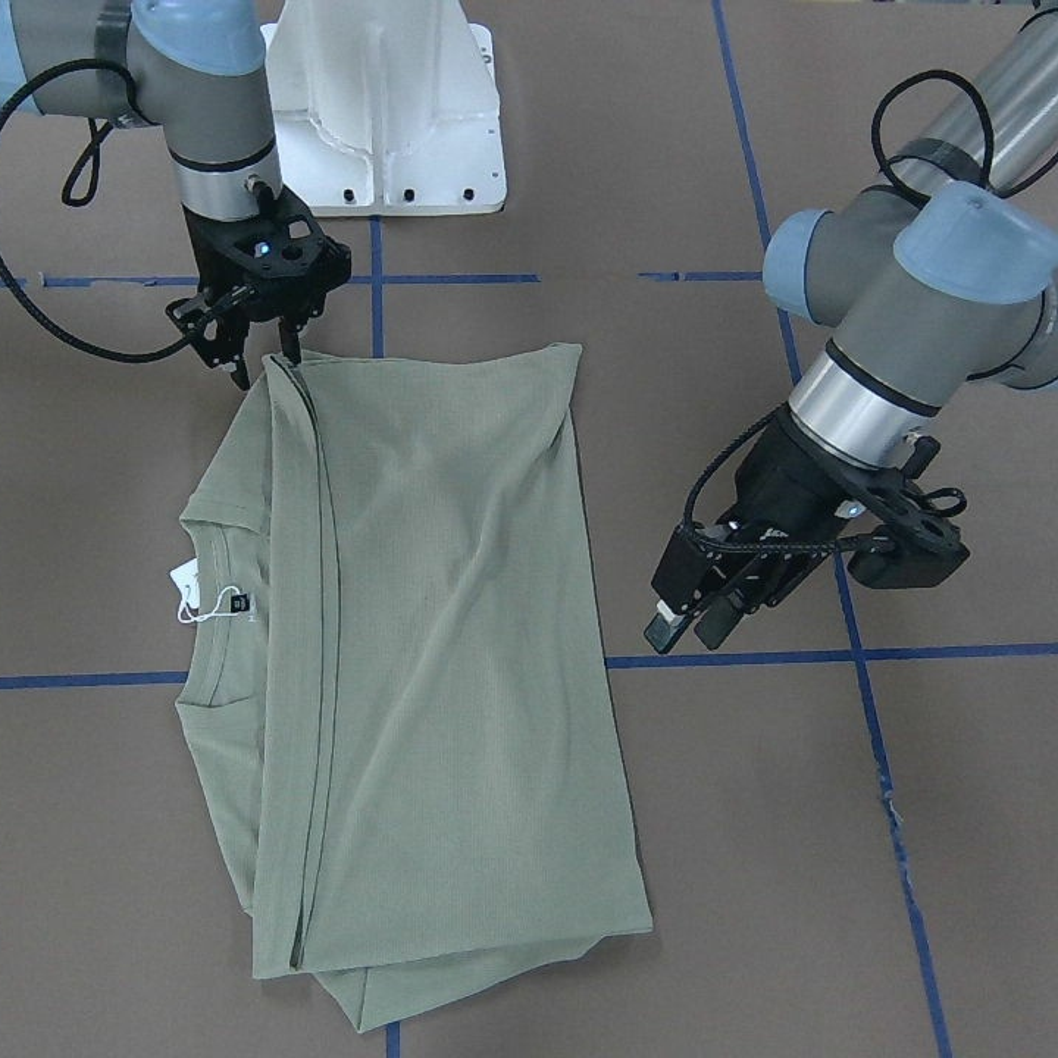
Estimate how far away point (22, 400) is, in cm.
92.6
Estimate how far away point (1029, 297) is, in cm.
53.6
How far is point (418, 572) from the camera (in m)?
0.87
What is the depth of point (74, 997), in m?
0.72
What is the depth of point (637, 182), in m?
1.07
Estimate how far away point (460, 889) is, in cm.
76.3
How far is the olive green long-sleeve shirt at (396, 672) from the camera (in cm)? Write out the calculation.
Opposite edges: (355, 351), (437, 994)
True size ~ 54.7 cm
Apparent size = sqrt((437 - 355)**2 + (994 - 351)**2) = 648 px
Focal length ~ 1010 px
Distance = focal length * true size / apparent size = 1010 * 54.7 / 648 = 85.3 cm
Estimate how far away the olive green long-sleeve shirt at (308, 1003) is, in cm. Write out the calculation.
Opposite edges: (257, 976), (360, 1030)
True size ~ 8.2 cm
Apparent size = sqrt((360 - 257)**2 + (1030 - 976)**2) = 116 px
Distance = focal length * true size / apparent size = 1010 * 8.2 / 116 = 71.4 cm
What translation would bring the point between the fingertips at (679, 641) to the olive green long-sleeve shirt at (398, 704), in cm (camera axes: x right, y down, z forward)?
-20.2, 6.0, 9.6
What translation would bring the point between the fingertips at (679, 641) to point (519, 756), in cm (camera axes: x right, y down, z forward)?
-10.7, 9.9, 8.6
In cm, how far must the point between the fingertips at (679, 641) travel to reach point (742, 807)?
18.3
